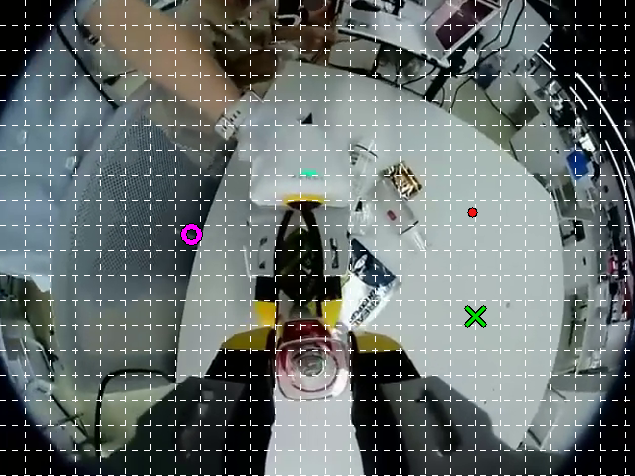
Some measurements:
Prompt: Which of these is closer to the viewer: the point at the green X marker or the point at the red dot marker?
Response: the point at the green X marker

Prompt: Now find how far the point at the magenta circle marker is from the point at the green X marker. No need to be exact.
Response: 501 millimetres

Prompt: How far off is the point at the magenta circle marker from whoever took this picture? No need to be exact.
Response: 286 millimetres

